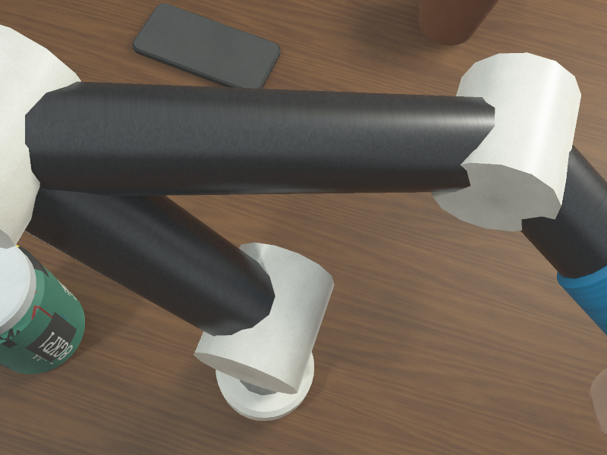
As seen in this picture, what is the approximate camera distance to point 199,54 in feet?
1.991

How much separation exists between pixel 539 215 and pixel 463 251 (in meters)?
0.277

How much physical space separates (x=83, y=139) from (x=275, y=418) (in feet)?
1.035

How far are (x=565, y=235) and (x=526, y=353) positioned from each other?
0.271 m

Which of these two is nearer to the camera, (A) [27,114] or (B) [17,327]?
(A) [27,114]

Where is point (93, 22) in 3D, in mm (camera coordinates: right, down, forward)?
(-224, -219, 625)

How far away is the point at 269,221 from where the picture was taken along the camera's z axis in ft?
1.791

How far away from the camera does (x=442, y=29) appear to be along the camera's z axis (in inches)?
24.38

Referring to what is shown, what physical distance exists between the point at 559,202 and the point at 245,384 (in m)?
0.267

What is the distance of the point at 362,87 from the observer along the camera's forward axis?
24.14 inches

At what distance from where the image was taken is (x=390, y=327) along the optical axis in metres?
0.513

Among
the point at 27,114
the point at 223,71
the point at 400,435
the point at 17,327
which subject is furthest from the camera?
the point at 223,71

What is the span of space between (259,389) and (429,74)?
1.260ft

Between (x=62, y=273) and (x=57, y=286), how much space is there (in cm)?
8.7

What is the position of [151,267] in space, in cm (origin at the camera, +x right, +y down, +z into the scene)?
(-6.6, 1.7, 25.4)

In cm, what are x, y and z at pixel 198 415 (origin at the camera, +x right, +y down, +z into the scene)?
(-8.5, 15.2, 47.4)

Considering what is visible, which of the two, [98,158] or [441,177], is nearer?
[98,158]

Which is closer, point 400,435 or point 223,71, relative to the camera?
point 400,435

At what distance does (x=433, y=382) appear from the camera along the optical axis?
0.497 meters

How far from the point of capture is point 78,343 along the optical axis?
48.3 centimetres

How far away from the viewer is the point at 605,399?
1.057ft

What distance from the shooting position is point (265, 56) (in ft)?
2.005

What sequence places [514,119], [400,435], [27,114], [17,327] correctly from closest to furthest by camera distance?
1. [27,114]
2. [514,119]
3. [17,327]
4. [400,435]
